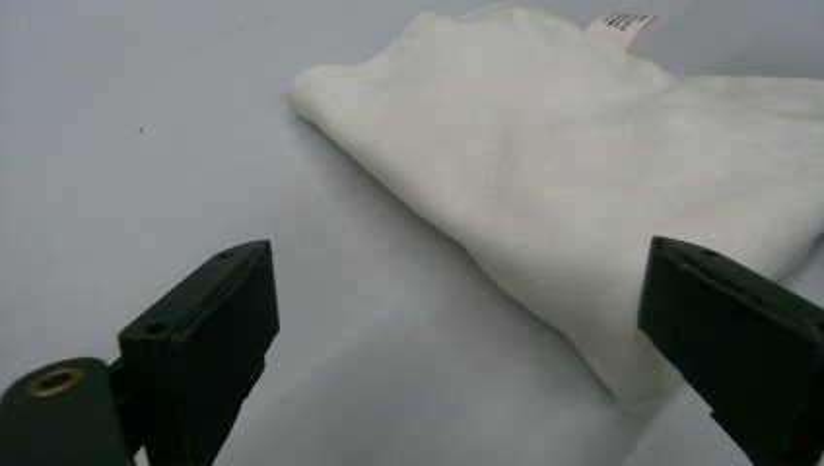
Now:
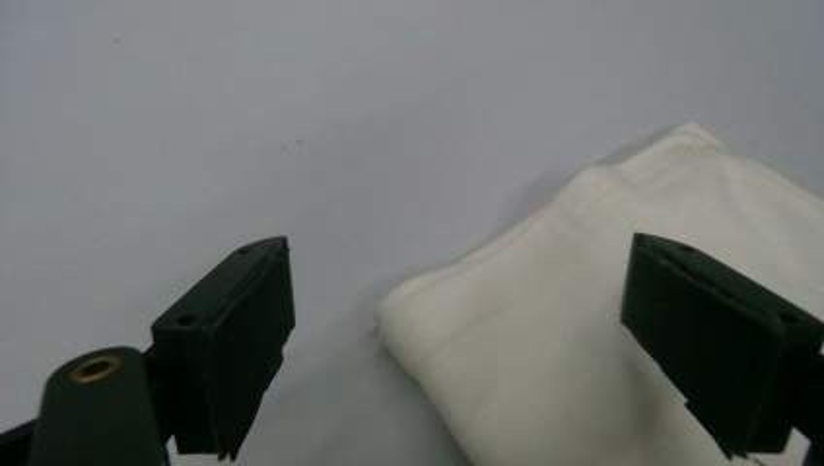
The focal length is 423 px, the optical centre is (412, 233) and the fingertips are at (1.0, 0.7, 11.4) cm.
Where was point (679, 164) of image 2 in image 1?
[488, 10]
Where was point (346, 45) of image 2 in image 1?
out of view
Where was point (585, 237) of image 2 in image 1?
[431, 51]
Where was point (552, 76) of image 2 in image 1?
out of view
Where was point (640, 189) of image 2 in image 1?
[454, 16]
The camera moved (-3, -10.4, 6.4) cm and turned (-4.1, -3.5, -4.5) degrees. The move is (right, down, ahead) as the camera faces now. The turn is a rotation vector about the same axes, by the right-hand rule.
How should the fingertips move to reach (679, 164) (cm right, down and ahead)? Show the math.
In image 1: (488, 10)
Lens distortion: small
With the camera's turn undone = (488, 10) rotated by (4.1, 3.5, 4.5) degrees = (538, -26)
Shift in y = -26 - 164 = -190 px
Pixels from centre = -26 - 233 = -259 px
Depth = (focal length * move down - pixels from centre * move ahead) / shift = (423 * (-10.4) - (-259) * 6.4) / (-190) = (-4399.2 - (-1657.6)) / (-190) = -2741.6 / (-190) = 14.4 cm
Right of the camera = (x - centre x) * depth / focal length = (679 - 412) * 14.4 / 423 = 9.1 cm
Down from the camera = (y - centre y) * depth / focal length = (164 - 233) * 14.4 / 423 = -2.3 cm
Offset = (right, down, depth) - fingertips = (9.1, -2.3, 14.4) - (1.0, 0.7, 11.4) = (8.1, -3.0, 3.0) cm
If I closed now, would that point be between the fingertips? no
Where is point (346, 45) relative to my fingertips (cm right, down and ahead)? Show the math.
In image 1: out of view, so can't triangulate
Depth by eye: about 19.5 cm
Right of the camera = (x - centre x) * depth / focal length = (346 - 412) * 19.5 / 423 = -3.0 cm
Down from the camera = (y - centre y) * depth / focal length = (45 - 233) * 19.5 / 423 = -8.7 cm
Offset = (right, down, depth) - fingertips = (-3.0, -8.7, 19.5) - (1.0, 0.7, 11.4) = (-4.0, -9.4, 8.1) cm
If I closed now, would that point be between the fingertips? no
